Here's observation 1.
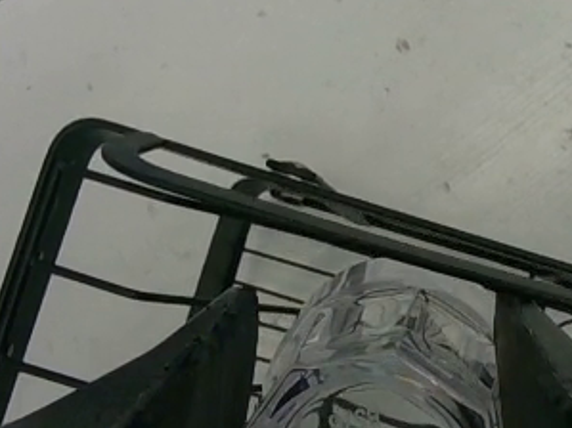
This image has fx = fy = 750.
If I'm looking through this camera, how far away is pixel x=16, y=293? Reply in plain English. The camera depth at pixel x=16, y=293 is 7.3 inches.
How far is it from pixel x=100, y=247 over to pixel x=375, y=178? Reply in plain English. The 3D distance between pixel x=100, y=247 and pixel x=375, y=178 comes to 6.2 inches.
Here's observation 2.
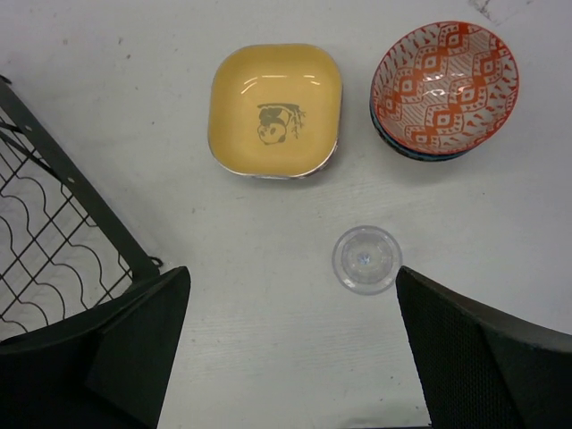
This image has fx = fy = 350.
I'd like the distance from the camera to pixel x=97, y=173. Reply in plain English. Pixel x=97, y=173 appears at a camera distance of 18.3 inches.
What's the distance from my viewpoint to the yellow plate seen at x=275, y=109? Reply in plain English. The yellow plate seen at x=275, y=109 has a depth from the camera of 15.9 inches.
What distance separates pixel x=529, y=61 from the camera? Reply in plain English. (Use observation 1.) The camera's distance to pixel x=529, y=61 comes out to 15.6 inches.
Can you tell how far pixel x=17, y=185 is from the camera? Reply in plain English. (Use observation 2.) From where the picture was taken, pixel x=17, y=185 is about 18.7 inches away.
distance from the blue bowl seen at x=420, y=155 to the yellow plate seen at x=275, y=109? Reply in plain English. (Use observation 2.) The blue bowl seen at x=420, y=155 and the yellow plate seen at x=275, y=109 sit about 6.9 inches from each other.
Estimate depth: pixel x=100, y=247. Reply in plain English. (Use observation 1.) The camera depth at pixel x=100, y=247 is 17.1 inches.
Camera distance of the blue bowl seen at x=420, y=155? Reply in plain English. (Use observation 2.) The blue bowl seen at x=420, y=155 appears at a camera distance of 12.5 inches.
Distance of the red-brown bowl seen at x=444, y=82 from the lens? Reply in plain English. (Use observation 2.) The red-brown bowl seen at x=444, y=82 lies at roughly 13.3 inches from the camera.
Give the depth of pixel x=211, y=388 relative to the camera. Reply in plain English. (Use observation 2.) Measured from the camera, pixel x=211, y=388 is 16.4 inches away.
